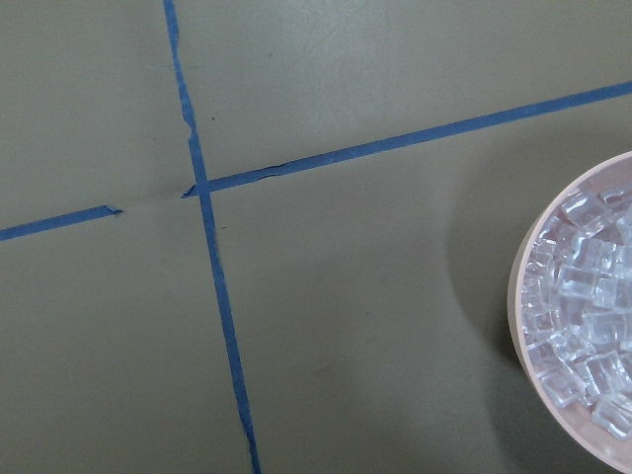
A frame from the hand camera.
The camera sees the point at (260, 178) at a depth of thirty-nine centimetres.
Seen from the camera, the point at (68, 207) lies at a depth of forty centimetres.
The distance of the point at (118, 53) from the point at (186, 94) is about seven centimetres.
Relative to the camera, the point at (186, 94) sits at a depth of forty centimetres.
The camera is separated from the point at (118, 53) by forty-one centimetres.
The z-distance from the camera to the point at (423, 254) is thirty-seven centimetres.
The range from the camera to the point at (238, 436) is thirty-seven centimetres.
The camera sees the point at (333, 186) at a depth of thirty-eight centimetres.
